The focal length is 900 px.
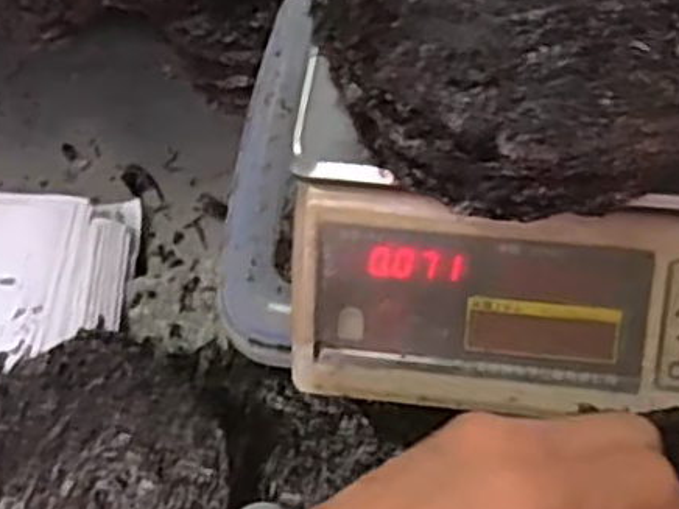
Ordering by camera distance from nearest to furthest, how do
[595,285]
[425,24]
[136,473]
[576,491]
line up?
[576,491] < [425,24] < [595,285] < [136,473]

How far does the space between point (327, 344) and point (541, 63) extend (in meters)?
0.215

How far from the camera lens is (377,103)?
16.52 inches

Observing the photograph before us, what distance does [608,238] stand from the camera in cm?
45.6

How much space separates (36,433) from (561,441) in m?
0.455

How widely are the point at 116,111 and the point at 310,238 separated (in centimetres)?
39.5

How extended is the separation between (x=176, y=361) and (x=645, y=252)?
383 mm

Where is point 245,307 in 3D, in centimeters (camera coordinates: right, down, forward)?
(-5.6, 3.3, 58.1)

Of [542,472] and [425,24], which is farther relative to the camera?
[425,24]

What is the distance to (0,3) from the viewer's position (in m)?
0.827

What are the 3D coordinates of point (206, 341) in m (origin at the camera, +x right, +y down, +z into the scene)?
(-0.097, 0.066, 0.710)

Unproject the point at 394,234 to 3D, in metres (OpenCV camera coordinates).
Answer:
(0.031, -0.011, 0.489)

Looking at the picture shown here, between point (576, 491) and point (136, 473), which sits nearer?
point (576, 491)

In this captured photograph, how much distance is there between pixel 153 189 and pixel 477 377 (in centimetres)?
40.2

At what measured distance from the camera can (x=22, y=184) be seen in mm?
824

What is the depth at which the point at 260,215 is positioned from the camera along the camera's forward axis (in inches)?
23.43

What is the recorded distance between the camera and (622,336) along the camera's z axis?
1.535 feet

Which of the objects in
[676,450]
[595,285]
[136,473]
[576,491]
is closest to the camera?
[576,491]

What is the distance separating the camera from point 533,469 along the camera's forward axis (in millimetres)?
226

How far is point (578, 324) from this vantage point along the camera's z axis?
0.475m

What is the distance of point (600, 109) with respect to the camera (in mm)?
353

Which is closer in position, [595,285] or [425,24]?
[425,24]

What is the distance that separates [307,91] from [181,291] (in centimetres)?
28.5
